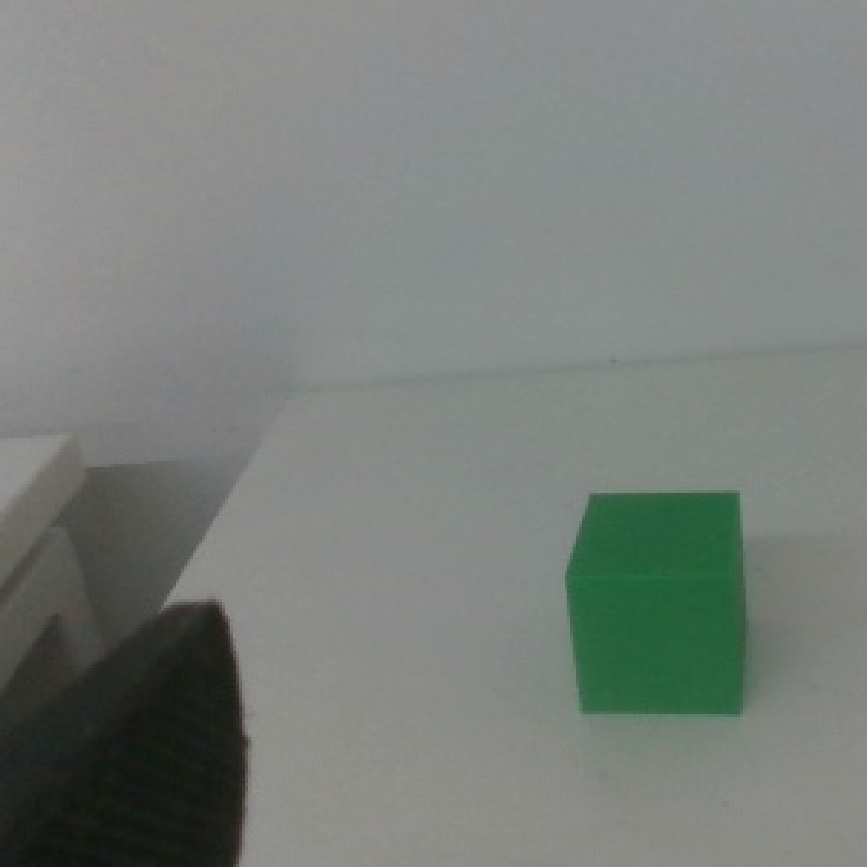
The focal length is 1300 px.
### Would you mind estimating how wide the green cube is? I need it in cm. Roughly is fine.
I'd say 5 cm.

